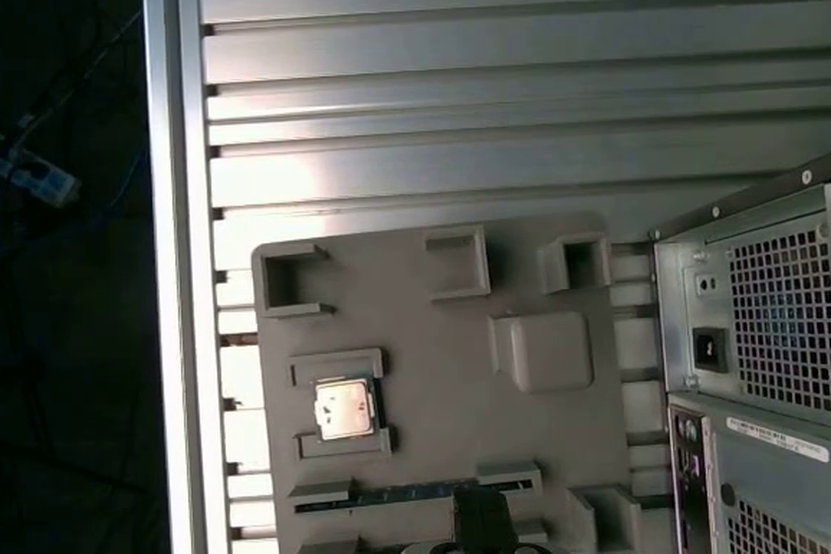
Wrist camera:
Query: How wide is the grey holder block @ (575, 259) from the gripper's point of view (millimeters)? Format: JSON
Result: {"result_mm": 41}
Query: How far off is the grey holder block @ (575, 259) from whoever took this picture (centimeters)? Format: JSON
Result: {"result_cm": 34.3}
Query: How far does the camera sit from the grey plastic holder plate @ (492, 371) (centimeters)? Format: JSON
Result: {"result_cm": 34.9}
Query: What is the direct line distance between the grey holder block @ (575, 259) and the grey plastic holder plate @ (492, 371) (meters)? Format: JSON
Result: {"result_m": 0.085}
